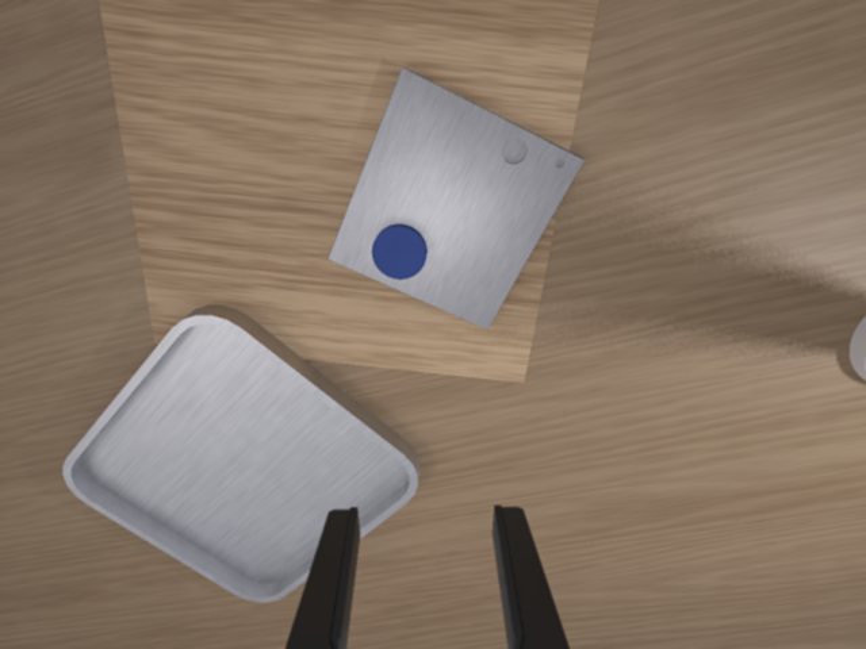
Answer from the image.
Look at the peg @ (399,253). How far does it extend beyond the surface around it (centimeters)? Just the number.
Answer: 0.8
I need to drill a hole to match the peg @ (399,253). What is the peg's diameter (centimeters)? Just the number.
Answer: 4.1
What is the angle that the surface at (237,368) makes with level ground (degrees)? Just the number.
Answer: 0
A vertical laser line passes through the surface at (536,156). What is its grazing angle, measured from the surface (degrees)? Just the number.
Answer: 90
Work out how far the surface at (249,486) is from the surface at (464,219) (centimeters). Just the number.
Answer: 33.8
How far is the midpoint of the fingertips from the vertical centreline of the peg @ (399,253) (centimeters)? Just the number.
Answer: 4.4
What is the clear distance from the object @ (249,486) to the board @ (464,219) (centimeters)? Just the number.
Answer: 8.9
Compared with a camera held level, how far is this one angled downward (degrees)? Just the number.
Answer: 64
